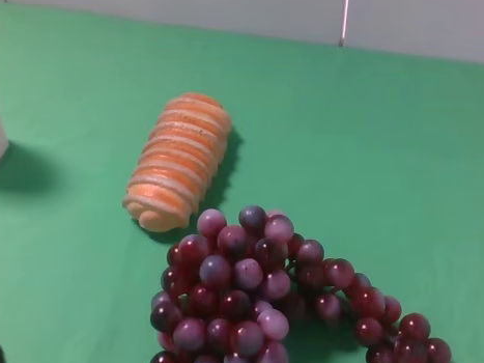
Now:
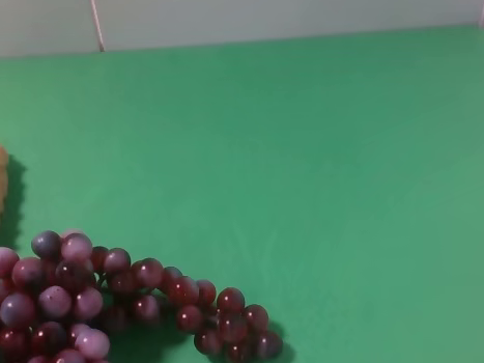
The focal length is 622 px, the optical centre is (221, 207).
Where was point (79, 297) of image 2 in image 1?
[270, 276]
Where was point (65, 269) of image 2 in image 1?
[265, 246]
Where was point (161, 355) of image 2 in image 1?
[329, 356]
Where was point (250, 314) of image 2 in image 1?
[432, 347]
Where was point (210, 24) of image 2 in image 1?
[461, 39]
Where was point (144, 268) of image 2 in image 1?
[336, 267]
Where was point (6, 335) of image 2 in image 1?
[199, 290]
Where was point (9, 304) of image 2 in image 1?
[210, 263]
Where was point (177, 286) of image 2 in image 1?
[365, 295]
